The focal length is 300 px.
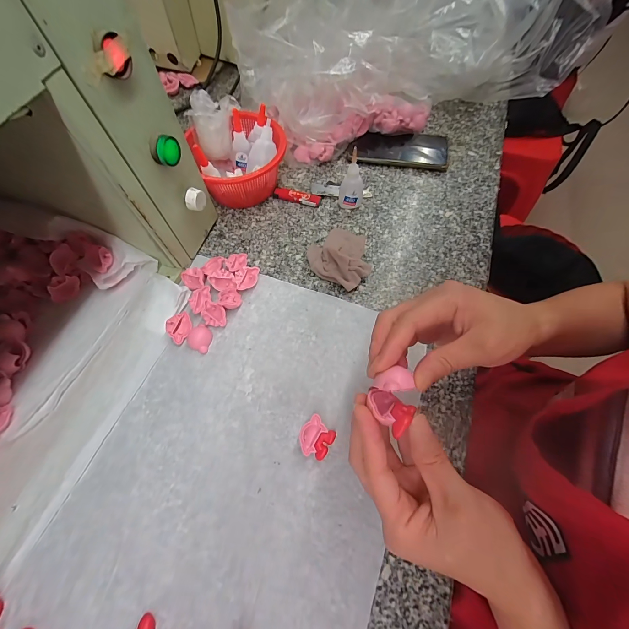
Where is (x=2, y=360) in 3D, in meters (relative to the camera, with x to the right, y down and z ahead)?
(-0.336, 0.050, 0.320)

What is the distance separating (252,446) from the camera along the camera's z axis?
309 millimetres

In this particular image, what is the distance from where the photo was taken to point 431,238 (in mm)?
427

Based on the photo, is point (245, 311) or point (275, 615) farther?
point (245, 311)

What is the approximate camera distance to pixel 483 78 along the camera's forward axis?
49.2 cm

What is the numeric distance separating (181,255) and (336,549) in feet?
1.193

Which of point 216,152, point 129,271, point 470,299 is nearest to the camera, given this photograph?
point 470,299

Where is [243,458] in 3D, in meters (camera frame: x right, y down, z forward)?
(-0.073, 0.148, 0.304)

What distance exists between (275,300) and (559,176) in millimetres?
1121

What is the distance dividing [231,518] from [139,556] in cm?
8.6

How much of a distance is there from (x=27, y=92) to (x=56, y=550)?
37.2cm

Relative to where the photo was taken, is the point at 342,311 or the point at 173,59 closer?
the point at 342,311

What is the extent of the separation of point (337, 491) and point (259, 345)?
176 mm

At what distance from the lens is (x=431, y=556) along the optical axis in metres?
0.171

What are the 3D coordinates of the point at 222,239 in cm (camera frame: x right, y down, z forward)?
(-13.5, -10.9, 43.3)

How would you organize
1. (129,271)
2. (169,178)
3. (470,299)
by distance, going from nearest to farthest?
(470,299) < (169,178) < (129,271)

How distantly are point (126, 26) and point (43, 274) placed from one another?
0.283m

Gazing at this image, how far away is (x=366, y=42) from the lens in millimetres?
458

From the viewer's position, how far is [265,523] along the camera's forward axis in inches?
10.89

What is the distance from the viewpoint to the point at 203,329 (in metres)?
0.363

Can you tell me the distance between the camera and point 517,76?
581mm

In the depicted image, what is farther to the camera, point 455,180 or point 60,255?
point 455,180

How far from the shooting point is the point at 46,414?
30.9cm
